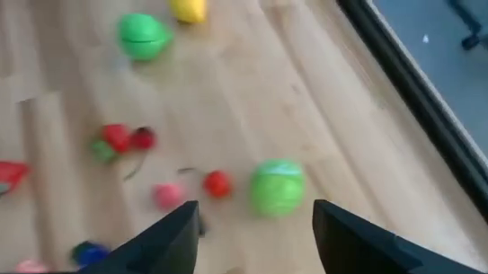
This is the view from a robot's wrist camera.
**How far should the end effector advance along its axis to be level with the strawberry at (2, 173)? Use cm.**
15.1cm.

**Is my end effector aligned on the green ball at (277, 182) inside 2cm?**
No.

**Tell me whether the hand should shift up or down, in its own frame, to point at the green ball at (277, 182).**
Down.

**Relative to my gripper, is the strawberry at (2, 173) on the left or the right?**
Left.

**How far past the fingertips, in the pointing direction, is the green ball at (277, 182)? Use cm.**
13.1cm.

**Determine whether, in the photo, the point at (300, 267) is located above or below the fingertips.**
Below.

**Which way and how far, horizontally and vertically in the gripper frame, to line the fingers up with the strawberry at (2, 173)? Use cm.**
Left: 22.4cm, down: 4.7cm.

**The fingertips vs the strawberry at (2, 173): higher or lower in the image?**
Lower.

